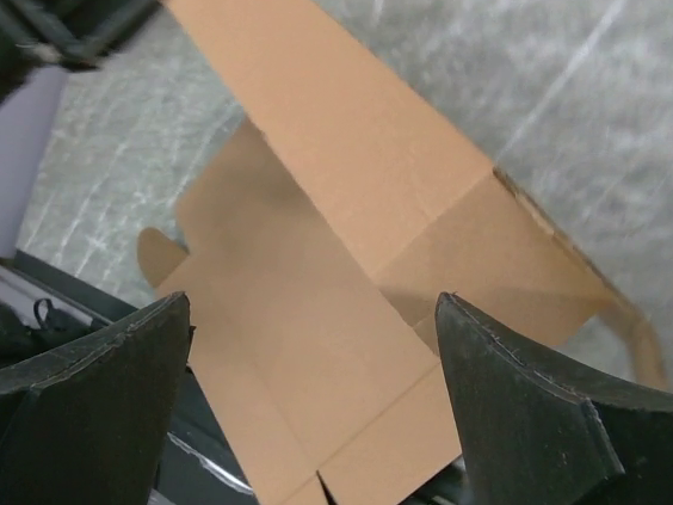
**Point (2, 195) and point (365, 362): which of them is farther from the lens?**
point (2, 195)

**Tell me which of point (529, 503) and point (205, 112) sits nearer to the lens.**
point (529, 503)

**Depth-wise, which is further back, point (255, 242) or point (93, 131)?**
point (93, 131)

